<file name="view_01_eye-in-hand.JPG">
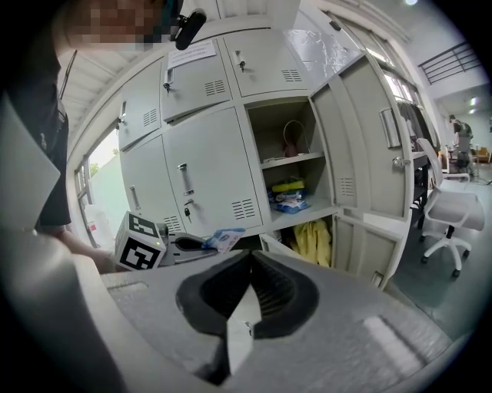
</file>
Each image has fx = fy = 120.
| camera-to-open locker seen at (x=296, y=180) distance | 61.2 cm. |
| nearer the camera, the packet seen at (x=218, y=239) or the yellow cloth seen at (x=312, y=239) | The packet. |
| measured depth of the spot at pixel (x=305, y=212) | 41.7 cm. |
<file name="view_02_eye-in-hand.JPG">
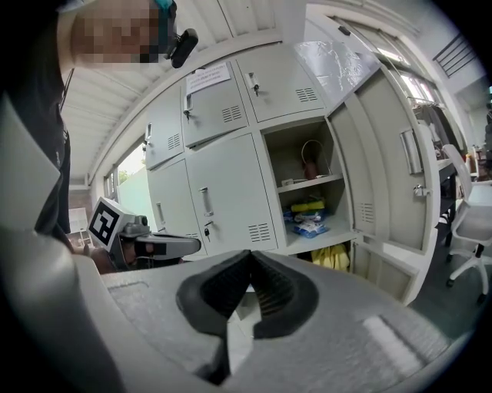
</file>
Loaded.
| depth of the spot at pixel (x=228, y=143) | 40.2 cm. |
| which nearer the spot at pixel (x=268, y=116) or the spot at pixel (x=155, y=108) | The spot at pixel (x=268, y=116). |
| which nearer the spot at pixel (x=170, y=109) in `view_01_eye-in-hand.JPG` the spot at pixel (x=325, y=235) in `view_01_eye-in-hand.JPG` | The spot at pixel (x=170, y=109) in `view_01_eye-in-hand.JPG`. |
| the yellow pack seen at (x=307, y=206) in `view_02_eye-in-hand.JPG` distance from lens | 59.1 cm. |
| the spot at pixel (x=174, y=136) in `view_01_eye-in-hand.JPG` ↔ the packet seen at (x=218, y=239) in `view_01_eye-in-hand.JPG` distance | 39.3 cm. |
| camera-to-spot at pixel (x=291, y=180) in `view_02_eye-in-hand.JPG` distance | 52.1 cm. |
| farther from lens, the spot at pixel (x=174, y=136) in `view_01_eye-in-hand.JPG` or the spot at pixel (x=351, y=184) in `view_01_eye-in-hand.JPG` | The spot at pixel (x=174, y=136) in `view_01_eye-in-hand.JPG`. |
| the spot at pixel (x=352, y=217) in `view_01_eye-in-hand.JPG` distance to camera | 32.8 cm. |
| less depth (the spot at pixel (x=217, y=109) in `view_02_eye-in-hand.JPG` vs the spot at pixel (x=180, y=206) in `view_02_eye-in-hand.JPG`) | The spot at pixel (x=217, y=109) in `view_02_eye-in-hand.JPG`. |
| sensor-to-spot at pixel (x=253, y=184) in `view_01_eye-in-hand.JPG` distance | 37.9 cm. |
